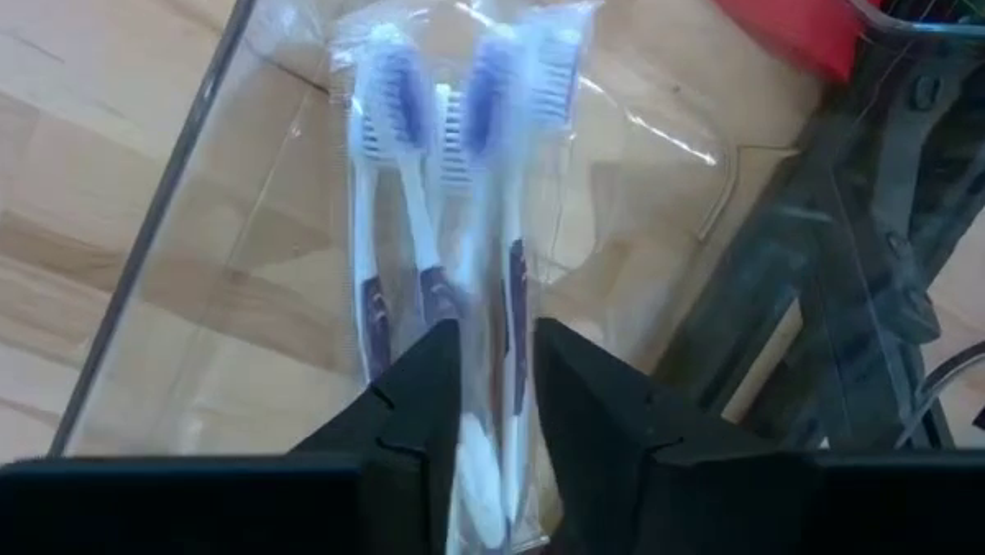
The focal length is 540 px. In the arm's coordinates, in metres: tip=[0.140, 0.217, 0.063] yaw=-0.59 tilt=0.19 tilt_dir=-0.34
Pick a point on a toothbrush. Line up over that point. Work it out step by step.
Toothbrush: pixel (399, 94)
Spot straight below the gripper: (462, 267)
Error right in the image ~ -0.017 m
Error up in the image ~ 0.047 m
Image right, in the arm's axes = (cos(yaw), sin(yaw)) = (cos(-0.59), sin(-0.59)) = (0.831, -0.556)
Image up, in the arm's axes = (-sin(yaw), cos(yaw)) = (0.556, 0.831)
Move = error right * image right + error up * image up = -0.017 * (0.831, -0.556) + 0.047 * (0.556, 0.831) = (0.012, 0.049) m
New position = tip + move = (0.140, 0.217) + (0.012, 0.049) = (0.152, 0.266) m
Length of the move = sqrt(0.012**2 + 0.049**2) = 0.050 m
Lined up to begin with (within 0.02 m)? 0.050 >= 0.02, so no
